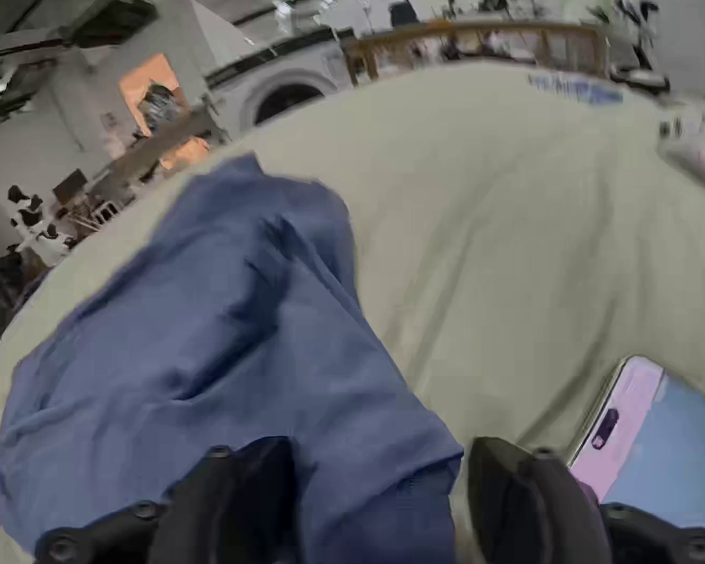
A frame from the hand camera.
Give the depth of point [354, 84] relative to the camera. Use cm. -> 119.0
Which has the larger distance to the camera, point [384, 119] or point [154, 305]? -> point [384, 119]
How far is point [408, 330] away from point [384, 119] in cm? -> 37.9
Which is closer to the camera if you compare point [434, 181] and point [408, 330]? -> point [408, 330]
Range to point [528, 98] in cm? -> 34.8
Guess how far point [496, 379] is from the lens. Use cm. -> 10.2
